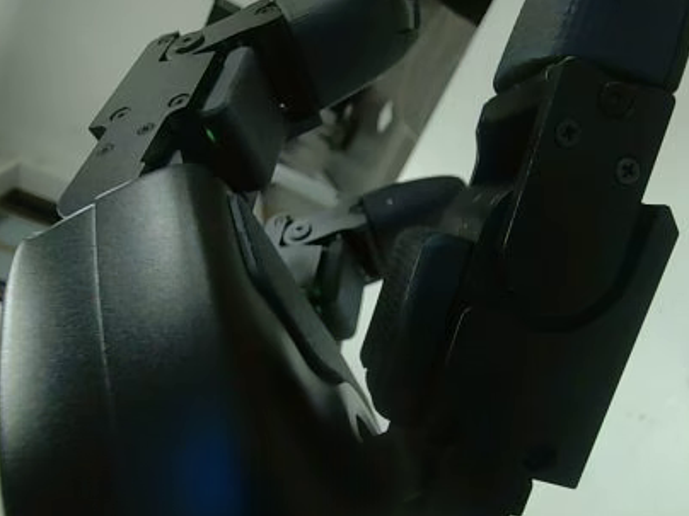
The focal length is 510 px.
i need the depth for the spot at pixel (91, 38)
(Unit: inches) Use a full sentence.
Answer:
In this image, the depth of the spot at pixel (91, 38) is roughly 107.4 inches.
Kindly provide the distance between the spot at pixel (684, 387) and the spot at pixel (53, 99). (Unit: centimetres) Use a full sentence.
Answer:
A straight line from the spot at pixel (684, 387) to the spot at pixel (53, 99) would be 323.8 centimetres long.
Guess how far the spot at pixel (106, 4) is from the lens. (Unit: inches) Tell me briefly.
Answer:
The depth of the spot at pixel (106, 4) is 104.9 inches.
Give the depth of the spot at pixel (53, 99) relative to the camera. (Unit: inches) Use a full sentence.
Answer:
The distance between the lens and the spot at pixel (53, 99) is 111.7 inches.
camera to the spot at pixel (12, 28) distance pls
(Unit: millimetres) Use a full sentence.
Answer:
The distance from the camera to the spot at pixel (12, 28) is 2661 millimetres.
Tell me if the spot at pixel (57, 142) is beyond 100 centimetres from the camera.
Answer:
yes
